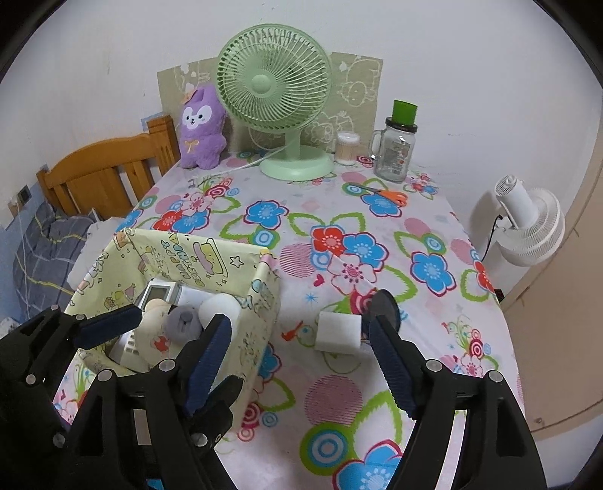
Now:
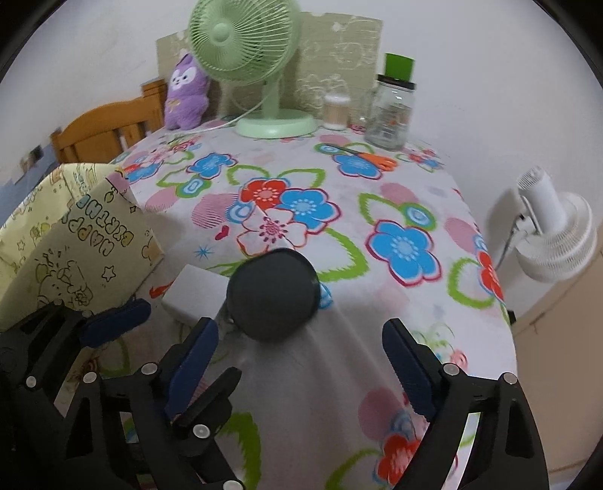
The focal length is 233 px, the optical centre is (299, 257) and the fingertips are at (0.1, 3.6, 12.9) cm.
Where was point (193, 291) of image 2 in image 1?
[338, 329]
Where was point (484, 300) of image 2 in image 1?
[483, 296]
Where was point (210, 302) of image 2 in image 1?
[352, 333]
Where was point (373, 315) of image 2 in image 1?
[428, 318]
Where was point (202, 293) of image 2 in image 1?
[344, 329]
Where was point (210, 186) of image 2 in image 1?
[280, 237]
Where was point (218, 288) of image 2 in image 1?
[353, 324]
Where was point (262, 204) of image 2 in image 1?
[334, 252]
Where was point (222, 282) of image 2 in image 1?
[353, 319]
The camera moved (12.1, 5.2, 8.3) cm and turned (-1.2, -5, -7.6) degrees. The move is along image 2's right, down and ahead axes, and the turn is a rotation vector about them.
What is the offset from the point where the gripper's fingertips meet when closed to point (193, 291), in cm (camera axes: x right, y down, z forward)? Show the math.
Same point in image 1: (338, 329)
Lens distortion: small
With the camera's turn undone = (338, 329) rotated by (1.2, 5, 7.6) degrees = (349, 331)
Disparity in x = 349 − 193 = 156 px
Pixels from centre = 349 − 299 = 50 px
Depth = (focal length × move right − pixels from centre × move ahead) ÷ disparity = (233 × 12.1 − 50 × 8.3) ÷ 156 = (2819.3 − 415) ÷ 156 = 2404.3 ÷ 156 = 15.4 cm
Right of the camera ≈ -7.6 cm
Down from the camera ≈ 2.4 cm
Offset = (right, down, depth) − fingertips = (-7.6, 2.4, 15.4) − (0.1, 3.6, 12.9) = (-7.7, -1.2, 2.5) cm
Between the fingers? no
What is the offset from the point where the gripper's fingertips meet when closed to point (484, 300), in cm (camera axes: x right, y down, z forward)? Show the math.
Same point in image 1: (483, 296)
Lens distortion: too large to triangulate
Depth by eye ≈ 17.3 cm
Right of the camera ≈ 18.2 cm
Down from the camera ≈ 4.2 cm
Offset = (right, down, depth) − fingertips = (18.2, 4.2, 17.3) − (0.1, 3.6, 12.9) = (18.1, 0.6, 4.4) cm
Between the fingers? no
